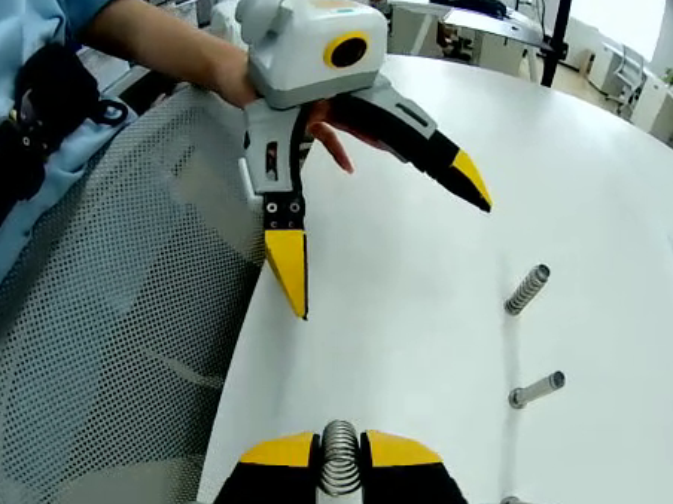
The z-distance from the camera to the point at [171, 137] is 227 millimetres.
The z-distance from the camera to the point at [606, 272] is 252 millimetres.
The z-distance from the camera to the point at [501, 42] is 1993 millimetres.
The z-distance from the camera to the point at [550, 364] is 203 millimetres.
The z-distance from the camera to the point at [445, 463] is 169 millimetres.
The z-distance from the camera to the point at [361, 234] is 290 millimetres.
